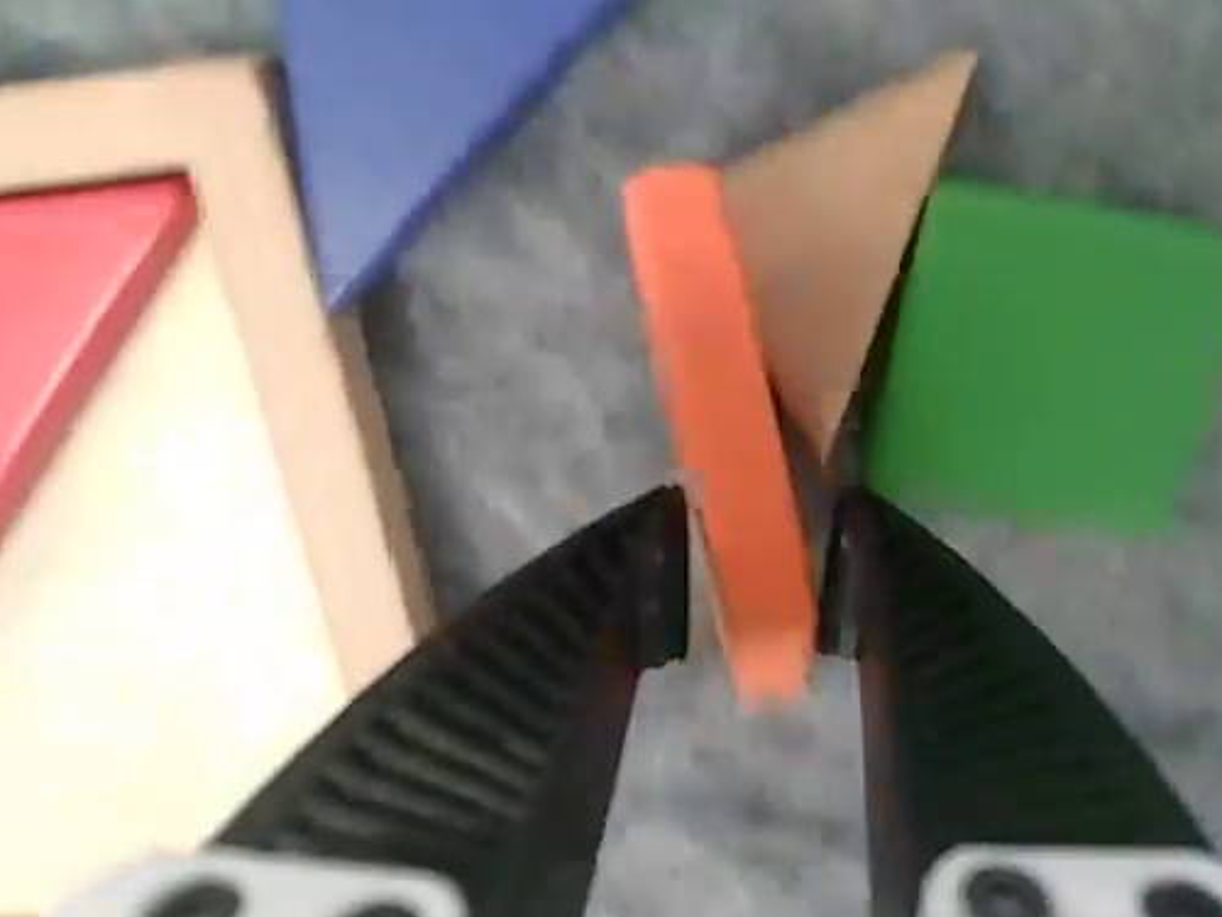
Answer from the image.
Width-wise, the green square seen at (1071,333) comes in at 34 millimetres.
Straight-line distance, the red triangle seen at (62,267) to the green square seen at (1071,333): 104 millimetres.
